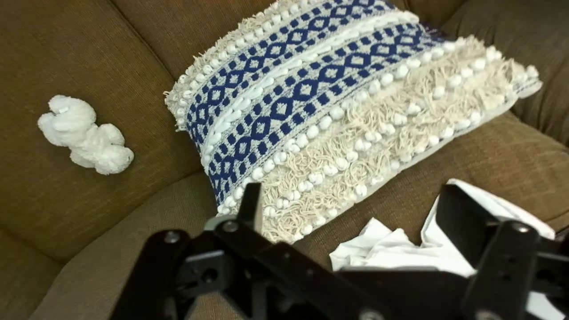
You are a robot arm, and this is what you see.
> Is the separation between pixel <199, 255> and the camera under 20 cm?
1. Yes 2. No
1.
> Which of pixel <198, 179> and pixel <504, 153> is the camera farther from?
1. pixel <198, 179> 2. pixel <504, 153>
1.
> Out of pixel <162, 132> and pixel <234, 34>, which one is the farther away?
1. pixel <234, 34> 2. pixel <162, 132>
2.
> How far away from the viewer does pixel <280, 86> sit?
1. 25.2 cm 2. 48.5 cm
2.
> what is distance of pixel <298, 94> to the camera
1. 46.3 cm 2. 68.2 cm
1.
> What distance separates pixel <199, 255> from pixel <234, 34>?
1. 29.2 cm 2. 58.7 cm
2.
